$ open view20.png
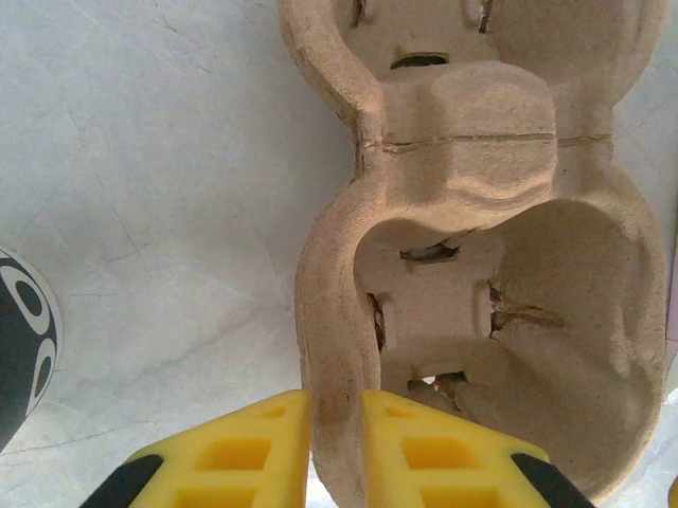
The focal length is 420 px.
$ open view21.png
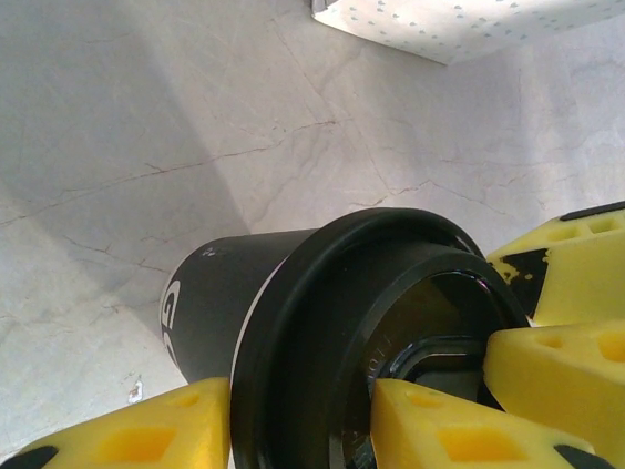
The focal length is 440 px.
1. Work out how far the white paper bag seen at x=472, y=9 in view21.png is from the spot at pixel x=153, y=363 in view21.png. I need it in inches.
8.3 inches.
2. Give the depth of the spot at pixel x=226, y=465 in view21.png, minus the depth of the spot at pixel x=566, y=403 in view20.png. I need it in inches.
-1.6 inches.
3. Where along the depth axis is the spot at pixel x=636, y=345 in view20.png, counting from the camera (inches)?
4.7 inches.
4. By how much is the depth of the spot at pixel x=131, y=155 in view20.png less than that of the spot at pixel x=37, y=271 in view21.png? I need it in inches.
1.0 inches.
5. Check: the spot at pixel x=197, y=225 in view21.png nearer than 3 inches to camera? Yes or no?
No.
